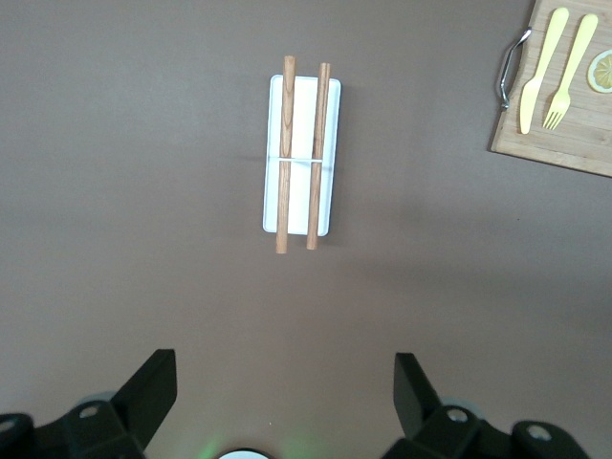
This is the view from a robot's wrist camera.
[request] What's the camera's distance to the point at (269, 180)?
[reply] 587 millimeters.
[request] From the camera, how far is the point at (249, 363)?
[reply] 663 millimeters.
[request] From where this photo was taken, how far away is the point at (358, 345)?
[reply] 652 millimeters.
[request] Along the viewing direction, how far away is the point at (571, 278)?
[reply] 622 millimeters.
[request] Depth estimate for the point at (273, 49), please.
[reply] 553 millimeters.
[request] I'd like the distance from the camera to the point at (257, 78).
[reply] 562 millimeters.
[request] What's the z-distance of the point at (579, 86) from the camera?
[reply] 542 millimeters.
